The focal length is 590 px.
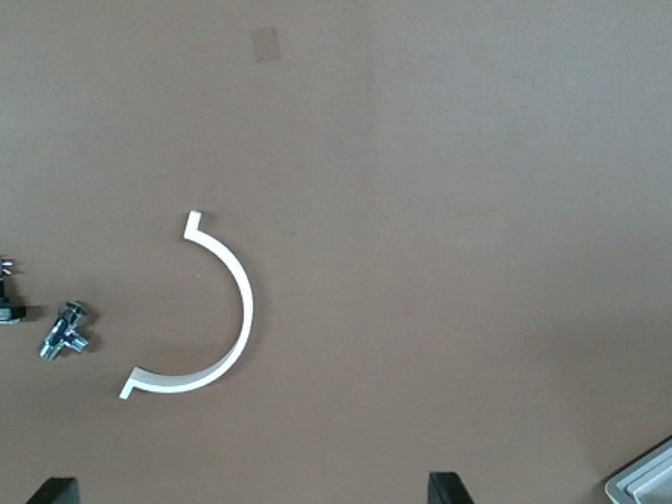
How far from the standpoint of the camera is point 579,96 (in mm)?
575

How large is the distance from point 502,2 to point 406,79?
111 millimetres

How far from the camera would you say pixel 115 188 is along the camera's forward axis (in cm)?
54.4

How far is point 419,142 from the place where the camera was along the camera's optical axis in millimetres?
566

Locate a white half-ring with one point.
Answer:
[246,312]

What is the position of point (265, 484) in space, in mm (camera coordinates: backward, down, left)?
(-601, 241, 73)

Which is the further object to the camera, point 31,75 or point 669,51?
point 669,51

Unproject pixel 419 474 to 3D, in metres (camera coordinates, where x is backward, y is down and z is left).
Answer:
(-0.616, 0.232, -0.086)

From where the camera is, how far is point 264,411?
590mm

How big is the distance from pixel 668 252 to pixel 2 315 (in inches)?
25.47

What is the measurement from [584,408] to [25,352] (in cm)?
56.8

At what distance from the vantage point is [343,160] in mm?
562

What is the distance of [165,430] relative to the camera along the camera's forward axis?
1.910 ft

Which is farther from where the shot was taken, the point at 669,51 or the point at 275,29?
the point at 669,51

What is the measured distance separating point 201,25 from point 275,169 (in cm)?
14.6

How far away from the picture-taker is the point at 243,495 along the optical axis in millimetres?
600

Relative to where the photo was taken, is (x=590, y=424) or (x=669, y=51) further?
(x=590, y=424)

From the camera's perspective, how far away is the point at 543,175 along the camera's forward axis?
58.3 centimetres
